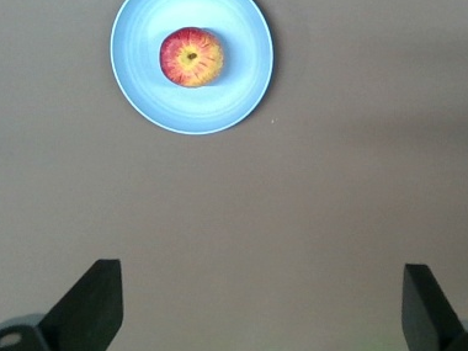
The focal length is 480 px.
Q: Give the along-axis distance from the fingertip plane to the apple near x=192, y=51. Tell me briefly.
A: To be level with the apple near x=192, y=51, the gripper must still advance 14.8 in.
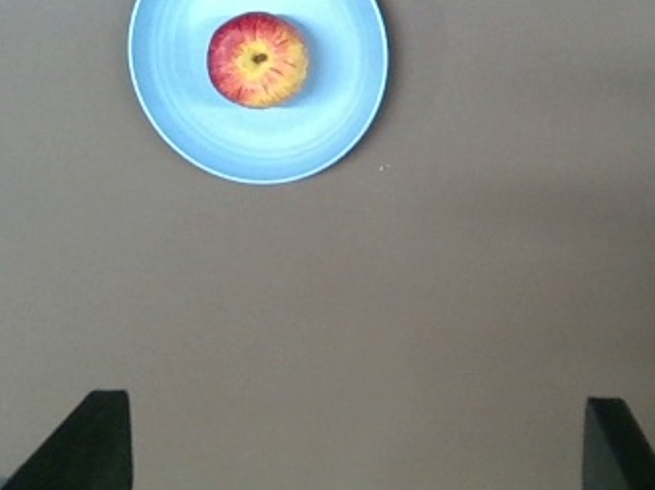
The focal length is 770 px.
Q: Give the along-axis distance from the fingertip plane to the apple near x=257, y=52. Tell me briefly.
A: To be level with the apple near x=257, y=52, the gripper must still advance 15.1 in.
